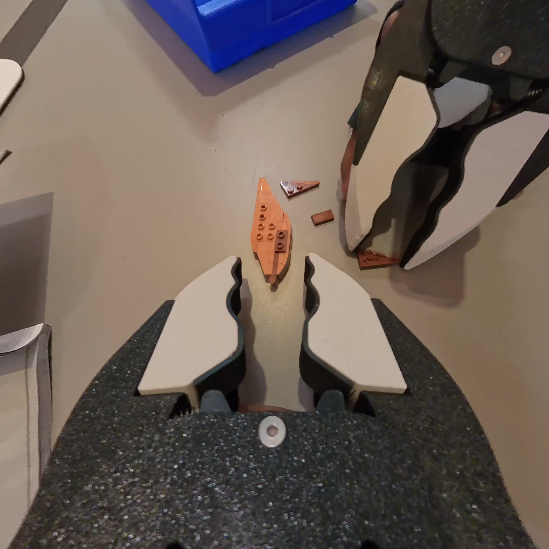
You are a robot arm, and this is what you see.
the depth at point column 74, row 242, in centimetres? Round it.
18 cm

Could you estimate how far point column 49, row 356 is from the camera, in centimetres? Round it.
15 cm

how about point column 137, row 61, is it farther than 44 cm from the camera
No

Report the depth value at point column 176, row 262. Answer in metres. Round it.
0.17 m

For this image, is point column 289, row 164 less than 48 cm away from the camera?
Yes

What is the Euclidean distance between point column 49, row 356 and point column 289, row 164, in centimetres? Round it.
22 cm

